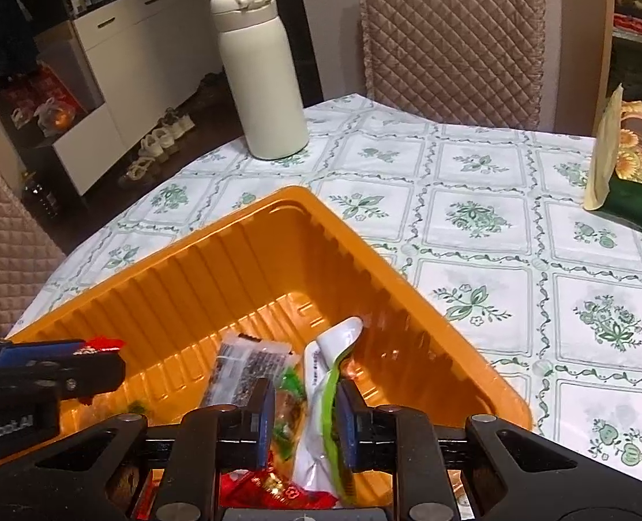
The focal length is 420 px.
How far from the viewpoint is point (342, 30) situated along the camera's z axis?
3.788 ft

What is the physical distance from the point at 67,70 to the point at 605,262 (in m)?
2.245

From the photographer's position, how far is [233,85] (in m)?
0.405

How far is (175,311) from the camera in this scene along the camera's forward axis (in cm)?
27.2

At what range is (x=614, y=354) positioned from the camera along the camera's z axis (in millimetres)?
224

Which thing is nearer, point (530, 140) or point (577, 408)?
point (577, 408)

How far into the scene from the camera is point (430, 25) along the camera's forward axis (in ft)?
2.814

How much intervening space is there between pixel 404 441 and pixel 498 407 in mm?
96

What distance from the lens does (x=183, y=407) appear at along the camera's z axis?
0.252 meters

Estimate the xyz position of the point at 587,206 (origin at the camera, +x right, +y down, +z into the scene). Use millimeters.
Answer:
(230, -50, 320)

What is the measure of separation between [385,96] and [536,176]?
0.726 meters

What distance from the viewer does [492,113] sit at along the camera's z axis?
93.5cm

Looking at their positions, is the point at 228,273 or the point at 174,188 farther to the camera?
the point at 174,188

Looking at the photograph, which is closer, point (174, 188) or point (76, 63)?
point (174, 188)

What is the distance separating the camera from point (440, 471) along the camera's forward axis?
0.067 m

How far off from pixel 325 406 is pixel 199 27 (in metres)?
2.893

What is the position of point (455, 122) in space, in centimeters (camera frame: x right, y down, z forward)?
(33.2, -34.1, 98.9)
